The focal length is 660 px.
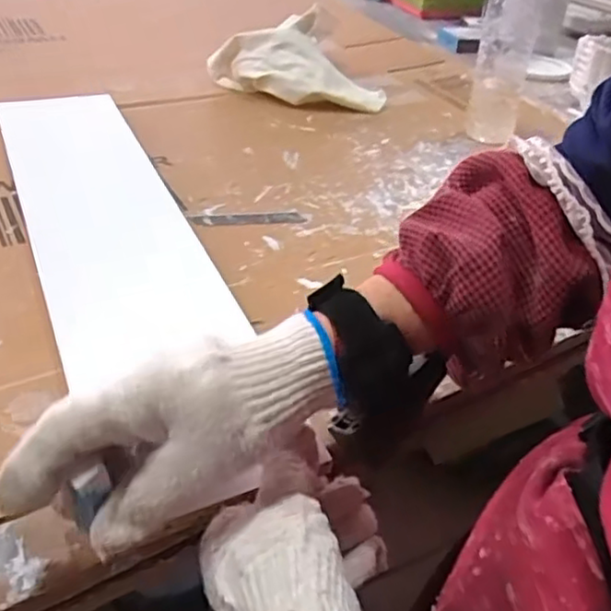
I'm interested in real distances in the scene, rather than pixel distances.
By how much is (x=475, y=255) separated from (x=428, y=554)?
870 millimetres

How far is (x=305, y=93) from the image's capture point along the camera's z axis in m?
0.797

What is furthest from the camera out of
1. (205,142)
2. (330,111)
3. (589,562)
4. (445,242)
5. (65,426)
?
(330,111)

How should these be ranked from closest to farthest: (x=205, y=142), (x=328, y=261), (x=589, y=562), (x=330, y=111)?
1. (x=589, y=562)
2. (x=328, y=261)
3. (x=205, y=142)
4. (x=330, y=111)

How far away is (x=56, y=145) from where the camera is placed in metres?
0.644

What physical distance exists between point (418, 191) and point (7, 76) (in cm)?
57.9

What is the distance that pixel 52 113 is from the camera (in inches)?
27.11

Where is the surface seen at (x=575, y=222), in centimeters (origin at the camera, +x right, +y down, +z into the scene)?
(12.6, -3.9, 30.1)

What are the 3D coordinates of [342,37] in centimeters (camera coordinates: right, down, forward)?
(5.7, -41.5, 98.2)

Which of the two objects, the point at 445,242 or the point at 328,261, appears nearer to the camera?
the point at 445,242

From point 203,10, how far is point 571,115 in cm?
73.6

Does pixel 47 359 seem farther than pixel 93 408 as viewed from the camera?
Yes

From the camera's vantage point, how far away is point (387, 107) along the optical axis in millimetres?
840

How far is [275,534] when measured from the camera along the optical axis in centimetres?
30.8

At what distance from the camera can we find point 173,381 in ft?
0.976

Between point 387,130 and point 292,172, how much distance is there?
0.174 metres

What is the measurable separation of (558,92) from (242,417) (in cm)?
88.1

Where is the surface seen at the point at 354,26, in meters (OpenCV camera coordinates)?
(0.078, -0.449, 1.017)

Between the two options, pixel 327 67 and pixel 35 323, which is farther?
pixel 327 67

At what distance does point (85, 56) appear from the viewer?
1039 millimetres

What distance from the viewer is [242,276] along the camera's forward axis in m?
0.527

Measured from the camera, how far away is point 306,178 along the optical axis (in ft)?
2.180

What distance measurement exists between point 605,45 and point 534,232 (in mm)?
755
